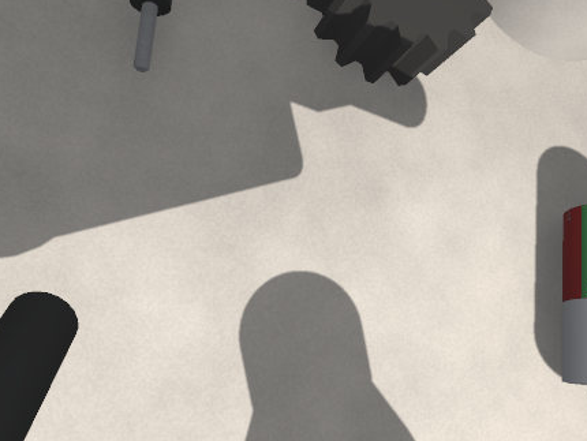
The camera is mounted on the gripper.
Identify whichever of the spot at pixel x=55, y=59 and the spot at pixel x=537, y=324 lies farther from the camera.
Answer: the spot at pixel x=537, y=324
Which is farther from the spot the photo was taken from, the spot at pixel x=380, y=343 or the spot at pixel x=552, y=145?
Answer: the spot at pixel x=552, y=145
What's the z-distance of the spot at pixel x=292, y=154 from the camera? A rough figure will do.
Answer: 171 mm
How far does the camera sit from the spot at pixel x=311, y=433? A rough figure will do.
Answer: 157 mm
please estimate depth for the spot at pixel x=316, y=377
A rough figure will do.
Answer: 160 mm
